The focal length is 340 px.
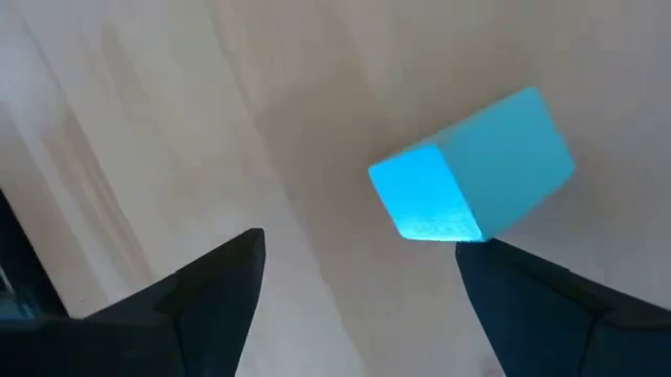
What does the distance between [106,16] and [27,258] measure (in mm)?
162

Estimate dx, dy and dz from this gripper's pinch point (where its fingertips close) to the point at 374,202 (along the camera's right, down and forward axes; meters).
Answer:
(0.004, -0.012, 0.017)

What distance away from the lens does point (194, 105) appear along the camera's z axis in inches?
5.59

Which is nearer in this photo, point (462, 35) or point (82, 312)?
point (462, 35)

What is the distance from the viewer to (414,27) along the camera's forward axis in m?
0.107

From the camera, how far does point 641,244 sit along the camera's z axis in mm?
101

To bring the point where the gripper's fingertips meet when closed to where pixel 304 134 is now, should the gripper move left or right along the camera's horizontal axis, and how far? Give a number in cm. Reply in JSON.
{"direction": "left", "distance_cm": 2.2}

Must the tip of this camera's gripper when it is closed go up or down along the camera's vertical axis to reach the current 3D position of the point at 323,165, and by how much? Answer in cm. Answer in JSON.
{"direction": "up", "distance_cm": 2.6}

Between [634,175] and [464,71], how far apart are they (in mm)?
57

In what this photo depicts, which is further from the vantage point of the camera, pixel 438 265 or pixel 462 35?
pixel 438 265

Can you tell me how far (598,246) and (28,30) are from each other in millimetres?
256

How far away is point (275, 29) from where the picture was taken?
12.2cm

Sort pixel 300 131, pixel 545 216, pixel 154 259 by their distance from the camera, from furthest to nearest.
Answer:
pixel 154 259, pixel 300 131, pixel 545 216

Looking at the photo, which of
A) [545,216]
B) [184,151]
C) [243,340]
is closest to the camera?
[243,340]

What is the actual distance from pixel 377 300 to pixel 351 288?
0.038 feet

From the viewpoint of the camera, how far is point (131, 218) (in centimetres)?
17.3

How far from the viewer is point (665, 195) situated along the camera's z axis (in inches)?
3.79

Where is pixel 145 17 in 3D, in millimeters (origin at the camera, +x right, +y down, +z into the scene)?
(-78, -70, 139)

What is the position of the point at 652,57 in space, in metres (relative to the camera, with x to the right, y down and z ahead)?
(0.084, -0.034, 0.090)

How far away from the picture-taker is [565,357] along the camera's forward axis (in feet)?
0.214

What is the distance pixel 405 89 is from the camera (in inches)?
4.44

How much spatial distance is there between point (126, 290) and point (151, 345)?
17.1cm

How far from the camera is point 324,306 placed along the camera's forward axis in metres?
0.146

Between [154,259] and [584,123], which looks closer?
[584,123]

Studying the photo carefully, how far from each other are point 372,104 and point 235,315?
3.10 inches

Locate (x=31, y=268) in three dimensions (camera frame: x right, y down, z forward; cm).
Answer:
(-18.8, 5.1, 20.9)

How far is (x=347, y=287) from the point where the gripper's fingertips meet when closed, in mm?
39
